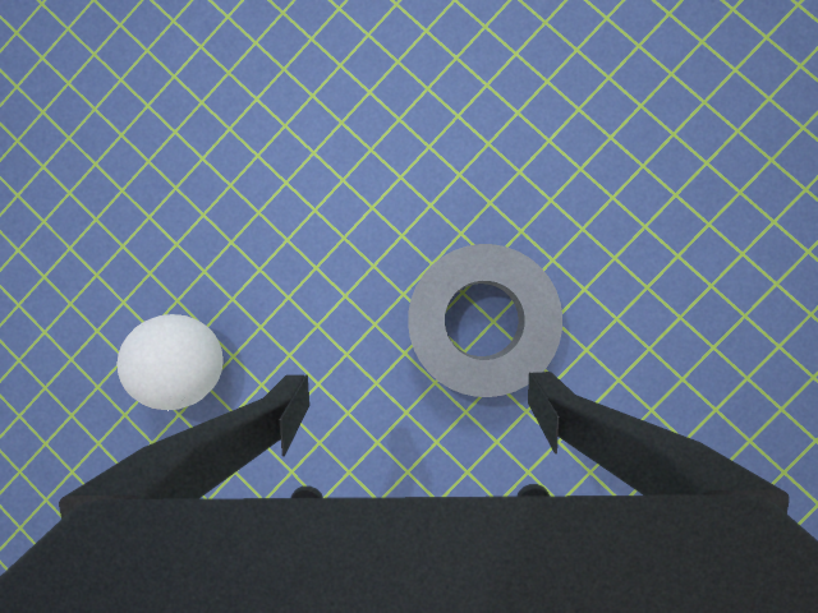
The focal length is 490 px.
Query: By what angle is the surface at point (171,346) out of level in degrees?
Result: 36
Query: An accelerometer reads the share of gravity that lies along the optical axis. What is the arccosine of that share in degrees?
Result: 5
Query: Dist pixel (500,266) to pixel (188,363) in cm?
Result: 13
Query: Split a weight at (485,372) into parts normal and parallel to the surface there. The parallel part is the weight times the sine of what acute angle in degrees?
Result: 0
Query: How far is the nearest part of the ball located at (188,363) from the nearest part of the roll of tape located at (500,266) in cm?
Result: 8
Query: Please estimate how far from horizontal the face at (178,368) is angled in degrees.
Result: 37
